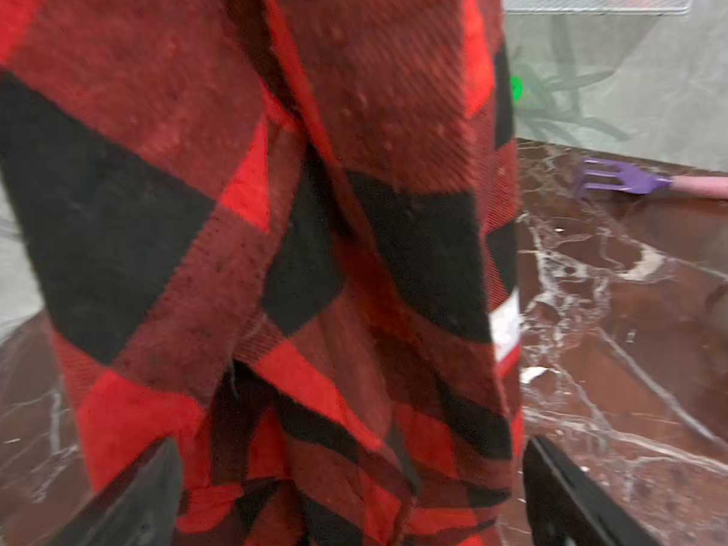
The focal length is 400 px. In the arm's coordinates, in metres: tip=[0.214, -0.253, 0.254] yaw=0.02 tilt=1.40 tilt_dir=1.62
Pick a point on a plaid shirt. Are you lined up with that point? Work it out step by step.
Plaid shirt: pixel (237, 56)
Going straight down, the gripper lands: below the picture
Error right in the picture ≈ -0.011 m
Error up in the picture ≈ 0.041 m
Picture right, in the arm's axes = (cos(yaw), sin(yaw)) = (cos(0.02), sin(0.02)) = (1.000, 0.020)
Picture up, in the arm's axes = (-sin(yaw), cos(yaw)) = (-0.020, 1.000)
Move = error right · picture right + error up · picture up = -0.011 · (1.000, 0.020) + 0.041 · (-0.020, 1.000) = (-0.012, 0.041) m
Target = tip + move = (0.214, -0.253) + (-0.012, 0.041) = (0.202, -0.212) m
Distance to move = √((-0.012)² + 0.041²) = 0.043 m
Lined up (within 0.02 m)? 0.043 ≥ 0.02, so no
